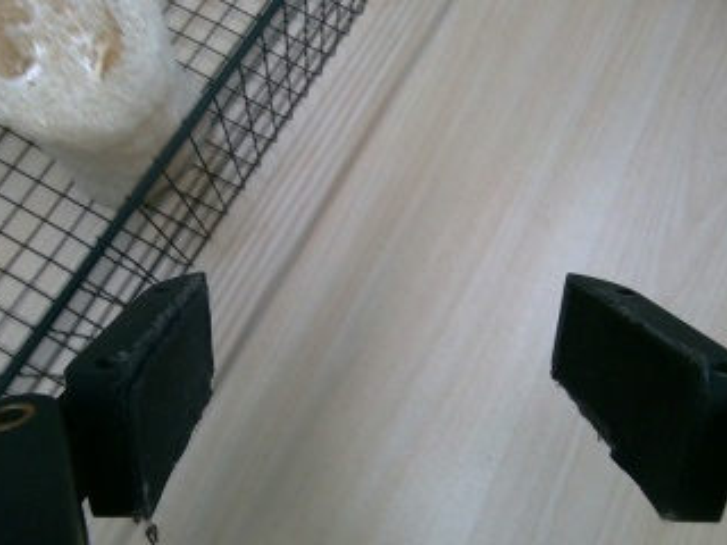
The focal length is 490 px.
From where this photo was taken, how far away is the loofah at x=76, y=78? About 5.3 inches.
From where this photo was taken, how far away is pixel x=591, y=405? About 3.5 inches.
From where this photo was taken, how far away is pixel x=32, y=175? About 8.0 inches.
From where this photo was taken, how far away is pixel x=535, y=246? About 8.7 inches.
